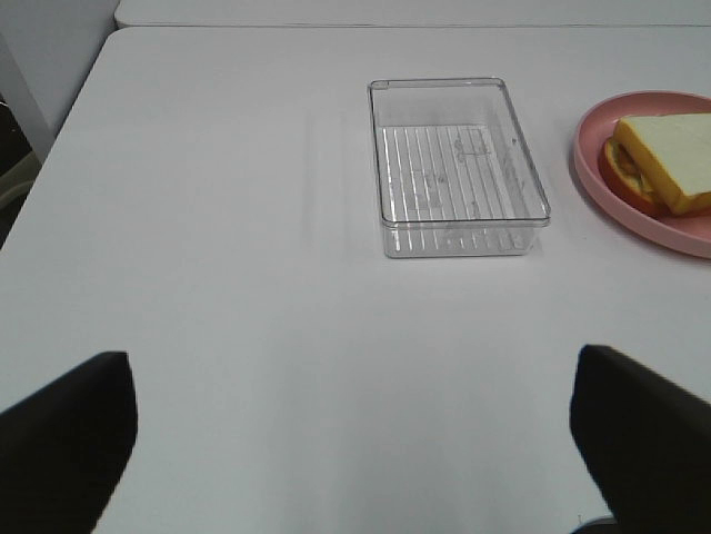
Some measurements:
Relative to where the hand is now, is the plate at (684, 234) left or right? Going by the photo, right.
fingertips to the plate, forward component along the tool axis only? Around 12.2 inches to go.
